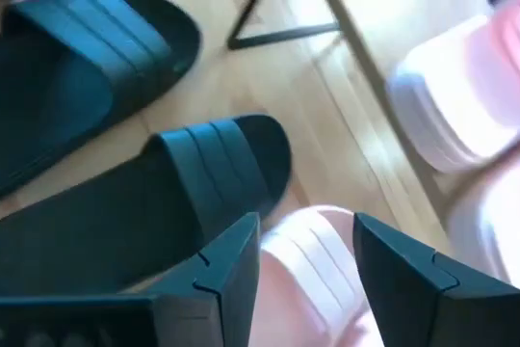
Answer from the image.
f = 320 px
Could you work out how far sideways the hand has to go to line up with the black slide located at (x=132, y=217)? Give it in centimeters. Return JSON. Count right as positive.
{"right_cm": -12.4}

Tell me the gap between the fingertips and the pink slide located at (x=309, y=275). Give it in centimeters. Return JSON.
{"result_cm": 15.1}

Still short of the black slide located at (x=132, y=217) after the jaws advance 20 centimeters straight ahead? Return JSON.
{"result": false}

